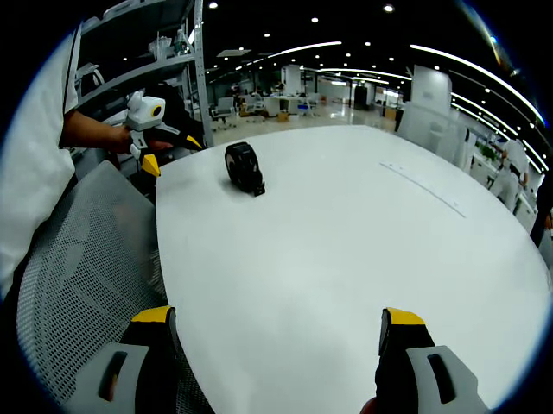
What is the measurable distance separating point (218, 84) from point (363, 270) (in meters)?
6.41

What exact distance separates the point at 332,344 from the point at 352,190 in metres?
0.27

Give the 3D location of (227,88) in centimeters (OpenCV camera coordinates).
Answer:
(-163.2, -417.3, 457.7)

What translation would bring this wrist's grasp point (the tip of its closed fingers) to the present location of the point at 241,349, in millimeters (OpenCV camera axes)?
(-38, 57, 8)

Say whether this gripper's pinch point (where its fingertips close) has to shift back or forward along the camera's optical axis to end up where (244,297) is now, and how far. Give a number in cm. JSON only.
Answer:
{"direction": "forward", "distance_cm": 5.0}

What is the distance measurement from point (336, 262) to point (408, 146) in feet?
2.33

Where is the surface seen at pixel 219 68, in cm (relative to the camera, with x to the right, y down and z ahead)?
(-192.8, -486.1, 416.7)

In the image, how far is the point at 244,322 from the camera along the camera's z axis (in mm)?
155

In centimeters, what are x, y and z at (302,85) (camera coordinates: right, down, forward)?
(77.1, -430.6, 472.5)

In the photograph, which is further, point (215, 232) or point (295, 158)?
point (295, 158)

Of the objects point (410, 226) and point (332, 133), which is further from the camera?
point (332, 133)

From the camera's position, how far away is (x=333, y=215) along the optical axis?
0.891ft

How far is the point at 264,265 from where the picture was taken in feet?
0.68

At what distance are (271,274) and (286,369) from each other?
4.13 inches

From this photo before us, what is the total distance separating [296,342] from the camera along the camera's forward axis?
0.453ft

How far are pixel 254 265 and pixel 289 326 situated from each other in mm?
83

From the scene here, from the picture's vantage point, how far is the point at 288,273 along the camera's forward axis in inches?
7.75

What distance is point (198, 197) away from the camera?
34.5 centimetres

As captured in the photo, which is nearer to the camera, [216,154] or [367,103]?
[216,154]

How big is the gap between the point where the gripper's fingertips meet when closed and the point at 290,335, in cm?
5.0

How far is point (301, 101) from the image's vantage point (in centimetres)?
425.6

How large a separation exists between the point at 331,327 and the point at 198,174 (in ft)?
1.46

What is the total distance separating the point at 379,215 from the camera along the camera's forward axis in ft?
0.86

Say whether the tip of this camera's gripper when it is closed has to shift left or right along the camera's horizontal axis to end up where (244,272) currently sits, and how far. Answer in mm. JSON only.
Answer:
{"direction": "left", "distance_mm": 44}

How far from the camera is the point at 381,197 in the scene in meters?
0.30

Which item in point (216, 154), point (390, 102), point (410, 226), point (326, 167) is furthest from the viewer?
point (390, 102)

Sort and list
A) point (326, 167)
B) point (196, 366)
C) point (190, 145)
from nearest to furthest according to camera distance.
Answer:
point (196, 366) < point (190, 145) < point (326, 167)
